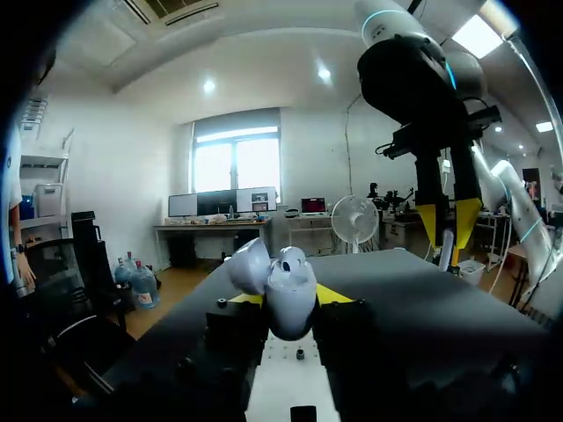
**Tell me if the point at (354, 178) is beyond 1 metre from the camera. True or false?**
true

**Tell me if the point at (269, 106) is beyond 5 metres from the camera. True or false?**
false

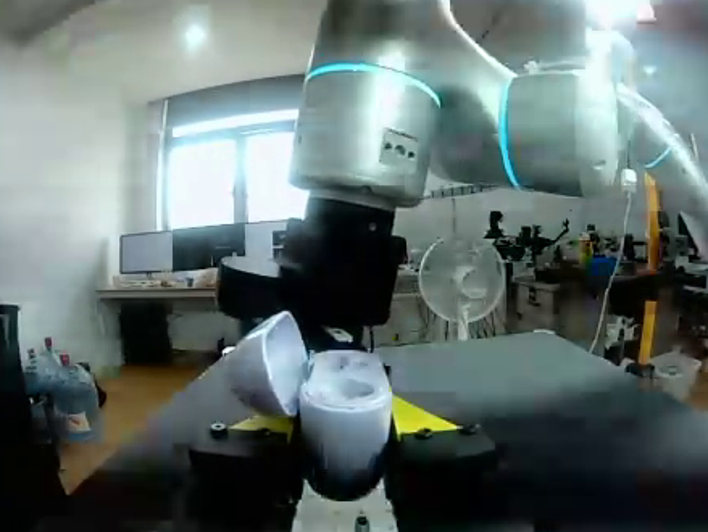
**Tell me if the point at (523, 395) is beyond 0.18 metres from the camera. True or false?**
true

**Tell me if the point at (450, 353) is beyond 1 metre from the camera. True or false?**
false

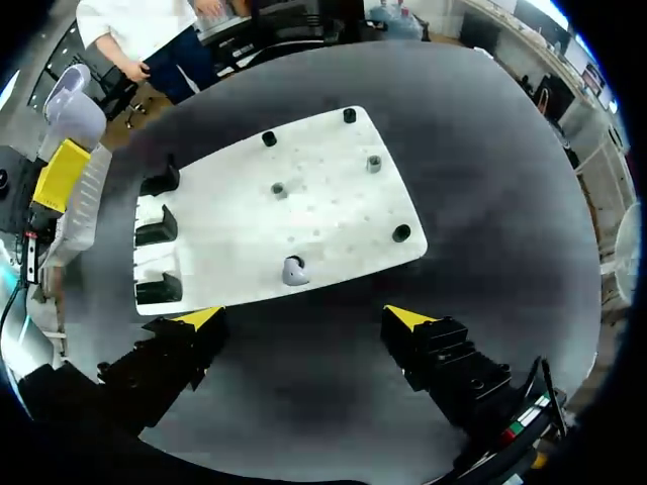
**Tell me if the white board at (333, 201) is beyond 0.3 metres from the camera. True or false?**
false

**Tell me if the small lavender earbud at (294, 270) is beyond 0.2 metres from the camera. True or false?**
false

